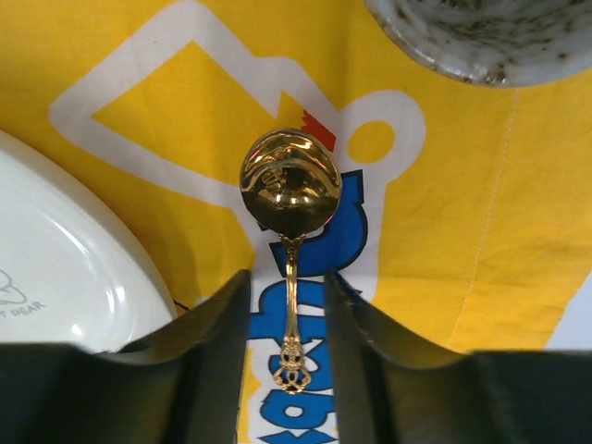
- Depth to pixel 501,154, please. Use inches.
- 4.7 inches.
- For pixel 500,46 and pixel 10,119, which is farther from the camera?
- Probably pixel 10,119.
- How far does pixel 145,23 lie from the point of view of this shot (inches)?
- Somewhere near 4.0 inches.
- Please compute the straight-line distance between pixel 501,154 and pixel 500,46. Use inches.
- I get 2.1 inches.
- Which object, pixel 379,354 or pixel 124,99, has more distance to the camera?
- Pixel 124,99 is further.
- does pixel 455,369 exceed 0.7 inches in distance from the camera
- Yes
